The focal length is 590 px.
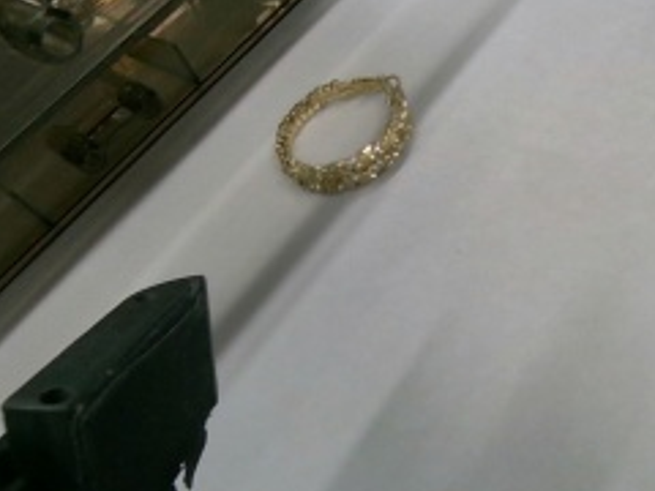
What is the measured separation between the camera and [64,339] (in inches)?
7.27

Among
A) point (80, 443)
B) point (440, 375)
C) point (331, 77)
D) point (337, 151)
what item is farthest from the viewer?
point (331, 77)

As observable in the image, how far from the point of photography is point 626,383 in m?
0.123

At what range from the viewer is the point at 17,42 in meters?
0.110

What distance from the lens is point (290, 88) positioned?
21.6cm

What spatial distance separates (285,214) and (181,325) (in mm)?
103

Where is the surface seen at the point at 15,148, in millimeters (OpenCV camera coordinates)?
(-92, -29, 188)

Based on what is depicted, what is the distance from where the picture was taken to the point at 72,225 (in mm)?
213

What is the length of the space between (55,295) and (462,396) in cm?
13.3

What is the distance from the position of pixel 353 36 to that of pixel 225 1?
4.7 cm

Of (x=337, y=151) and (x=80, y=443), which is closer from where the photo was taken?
(x=80, y=443)

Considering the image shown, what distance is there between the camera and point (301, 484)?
13.6 cm

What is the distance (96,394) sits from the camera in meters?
0.066

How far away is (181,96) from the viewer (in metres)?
0.222

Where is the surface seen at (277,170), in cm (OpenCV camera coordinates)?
(-1.6, -2.4, 19.6)

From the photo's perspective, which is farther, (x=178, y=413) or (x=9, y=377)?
(x=9, y=377)

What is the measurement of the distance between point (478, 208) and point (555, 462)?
0.231ft
